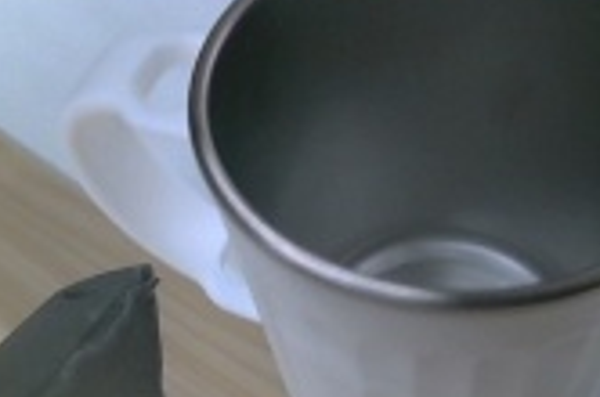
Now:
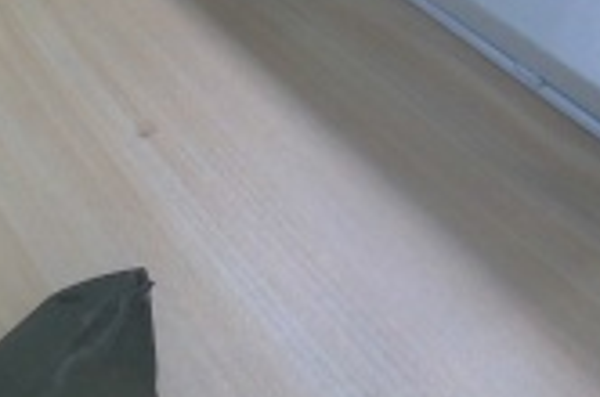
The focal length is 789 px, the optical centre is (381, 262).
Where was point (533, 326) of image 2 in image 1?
out of view
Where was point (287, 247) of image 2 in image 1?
out of view
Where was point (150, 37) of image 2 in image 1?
out of view
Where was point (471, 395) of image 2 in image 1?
out of view
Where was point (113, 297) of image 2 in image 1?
on the gripper
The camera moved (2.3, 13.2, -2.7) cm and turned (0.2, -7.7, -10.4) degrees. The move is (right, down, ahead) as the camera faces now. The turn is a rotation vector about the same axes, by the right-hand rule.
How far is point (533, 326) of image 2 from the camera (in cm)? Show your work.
In image 1: out of view, so can't triangulate
Depth by eye: about 17.2 cm
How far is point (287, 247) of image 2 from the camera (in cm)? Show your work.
In image 1: out of view, so can't triangulate
Depth by eye: about 18.8 cm
